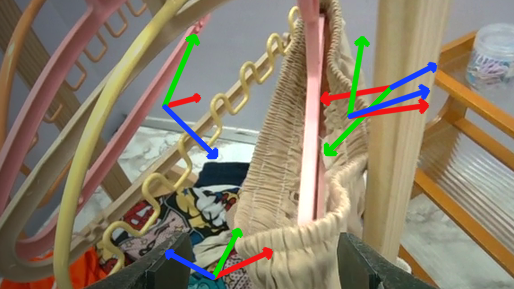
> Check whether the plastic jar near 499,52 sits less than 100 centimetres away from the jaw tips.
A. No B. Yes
B.
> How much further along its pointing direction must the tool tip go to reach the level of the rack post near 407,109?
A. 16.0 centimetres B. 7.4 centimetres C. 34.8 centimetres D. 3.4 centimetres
B.
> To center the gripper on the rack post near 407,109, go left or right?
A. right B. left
A.
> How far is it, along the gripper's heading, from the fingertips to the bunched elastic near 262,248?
0.7 centimetres
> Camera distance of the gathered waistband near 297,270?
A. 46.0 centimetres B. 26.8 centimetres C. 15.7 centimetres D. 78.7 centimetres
C.
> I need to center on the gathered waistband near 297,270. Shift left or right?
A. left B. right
B.
